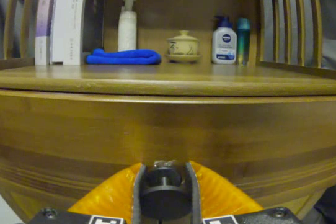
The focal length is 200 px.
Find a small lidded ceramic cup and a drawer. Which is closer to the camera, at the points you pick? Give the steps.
Small lidded ceramic cup: at (183, 45), depth ≈ 43.0 cm
Drawer: at (163, 138), depth ≈ 14.2 cm
Compare the depths: 14.2 < 43.0
Answer: drawer
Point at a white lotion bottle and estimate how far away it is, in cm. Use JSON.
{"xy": [223, 41], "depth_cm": 47.5}
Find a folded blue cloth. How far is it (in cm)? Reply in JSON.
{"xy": [123, 56], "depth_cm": 36.7}
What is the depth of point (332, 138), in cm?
14.9
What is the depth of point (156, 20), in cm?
49.6
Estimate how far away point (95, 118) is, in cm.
13.7
